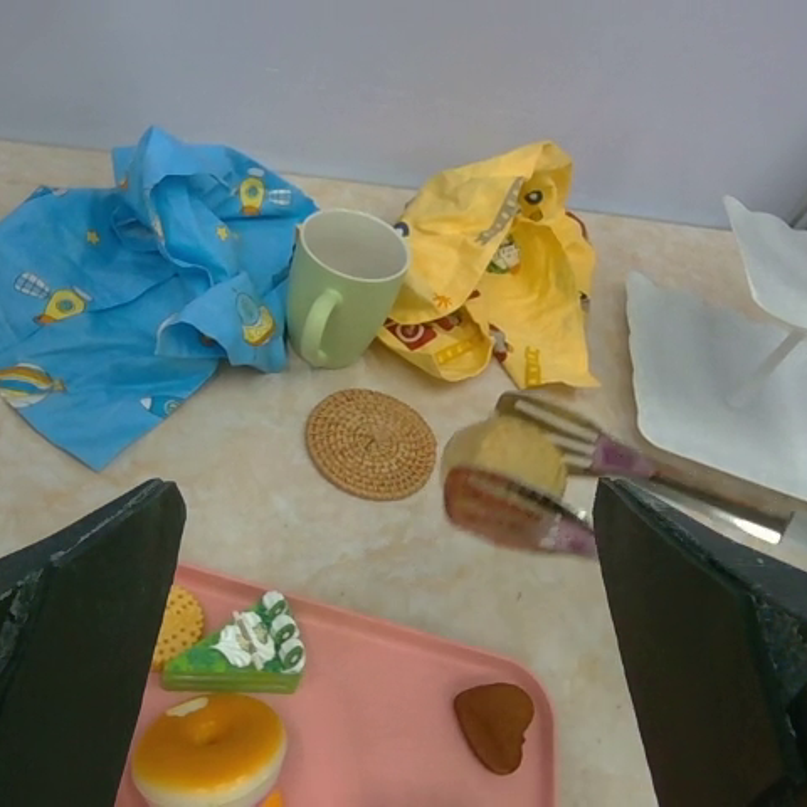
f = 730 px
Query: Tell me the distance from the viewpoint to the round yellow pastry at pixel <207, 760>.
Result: 319 mm, roughly.
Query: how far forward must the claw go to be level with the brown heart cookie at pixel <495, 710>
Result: Roughly 52 mm ahead of the tips.
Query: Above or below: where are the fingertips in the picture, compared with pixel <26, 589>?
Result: In the picture, the fingertips are above pixel <26, 589>.
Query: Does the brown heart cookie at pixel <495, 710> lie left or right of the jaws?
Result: For the brown heart cookie at pixel <495, 710>, it's right.
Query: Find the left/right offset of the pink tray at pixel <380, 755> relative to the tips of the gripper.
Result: Best guess: 2 mm left.
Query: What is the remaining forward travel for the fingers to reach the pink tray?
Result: 25 mm in the pointing direction.
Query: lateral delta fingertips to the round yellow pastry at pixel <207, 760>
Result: Something like 78 mm left.
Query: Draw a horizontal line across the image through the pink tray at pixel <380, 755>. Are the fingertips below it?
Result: No.
